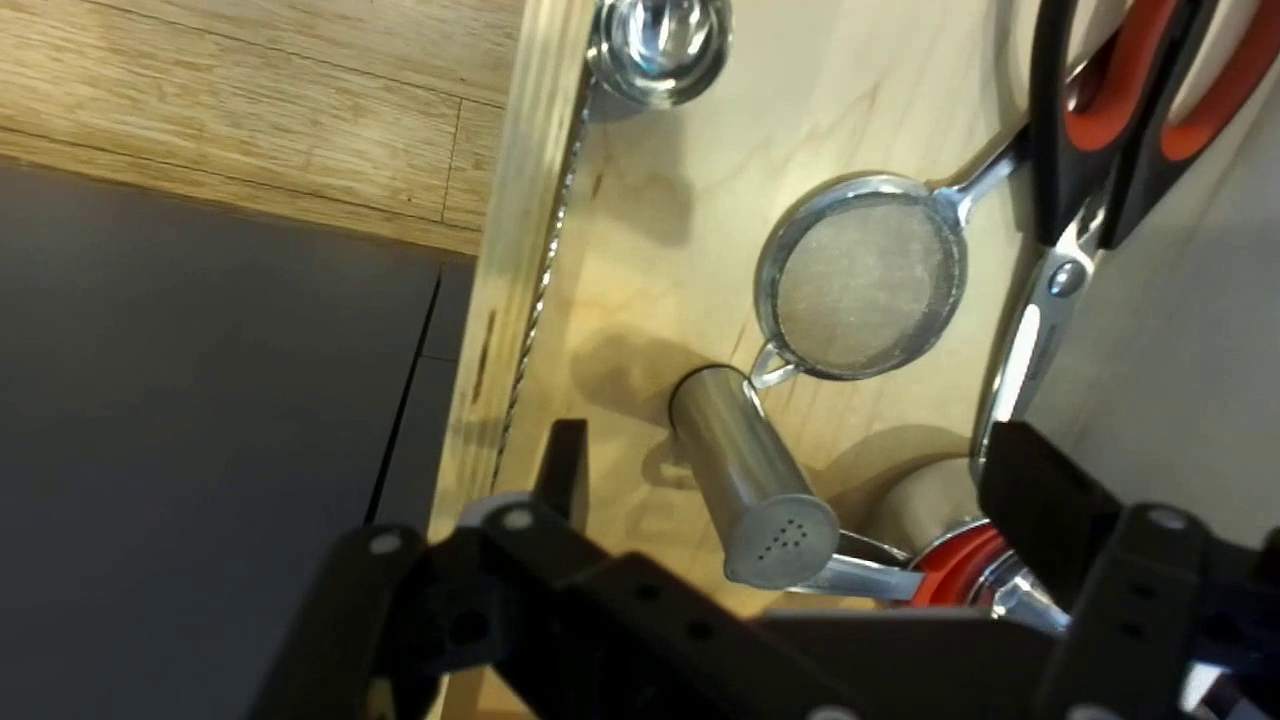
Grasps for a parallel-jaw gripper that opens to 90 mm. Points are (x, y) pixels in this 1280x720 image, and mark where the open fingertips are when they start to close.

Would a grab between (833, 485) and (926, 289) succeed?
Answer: No

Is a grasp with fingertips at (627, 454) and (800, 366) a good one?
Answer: No

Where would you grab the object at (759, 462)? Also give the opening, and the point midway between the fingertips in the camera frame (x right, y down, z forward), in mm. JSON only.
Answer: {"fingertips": [[666, 521], [832, 442]], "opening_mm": 56, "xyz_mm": [32, 37, 226]}

